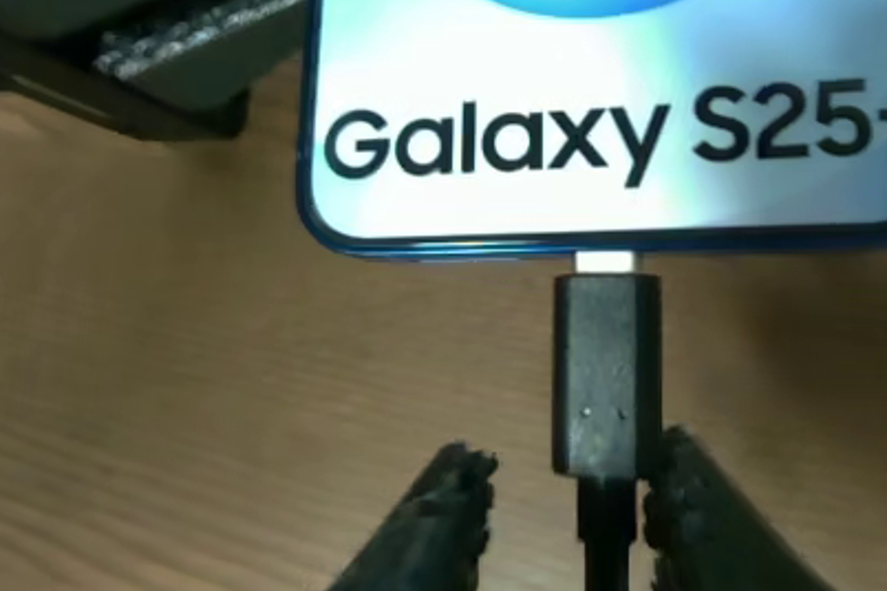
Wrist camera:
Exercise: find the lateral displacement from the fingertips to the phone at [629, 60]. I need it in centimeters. Around 1 centimetre to the right.
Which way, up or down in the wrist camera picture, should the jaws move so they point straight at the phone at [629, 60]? Up, as the camera sees it.
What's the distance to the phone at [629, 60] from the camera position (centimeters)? It's 8 centimetres away.
